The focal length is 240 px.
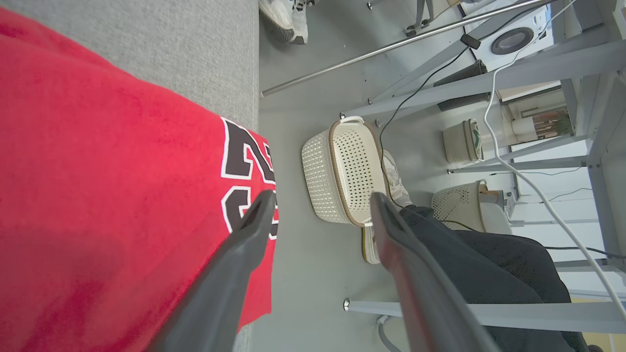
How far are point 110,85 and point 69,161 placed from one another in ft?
0.17

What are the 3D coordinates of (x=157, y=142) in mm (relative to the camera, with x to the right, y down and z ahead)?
(-103, -23, 160)

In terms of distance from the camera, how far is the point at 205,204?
7.27 inches

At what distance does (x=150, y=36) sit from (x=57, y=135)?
0.09m

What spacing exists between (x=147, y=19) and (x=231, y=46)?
0.264 feet

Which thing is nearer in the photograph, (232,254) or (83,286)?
(232,254)

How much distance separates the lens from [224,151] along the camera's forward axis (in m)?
0.20

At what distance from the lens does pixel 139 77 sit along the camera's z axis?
15.8 cm

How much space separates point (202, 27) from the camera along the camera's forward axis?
20.5 centimetres

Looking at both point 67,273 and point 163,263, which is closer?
point 67,273

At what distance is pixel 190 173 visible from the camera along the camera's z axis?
6.99 inches

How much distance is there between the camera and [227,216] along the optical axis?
0.19m

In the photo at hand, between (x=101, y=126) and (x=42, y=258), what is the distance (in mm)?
75

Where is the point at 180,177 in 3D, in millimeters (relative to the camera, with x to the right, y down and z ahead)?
(-94, 1, 172)

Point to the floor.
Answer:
[302,283]

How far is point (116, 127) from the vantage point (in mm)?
142

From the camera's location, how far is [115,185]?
139 millimetres

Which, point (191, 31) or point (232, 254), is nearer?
point (232, 254)
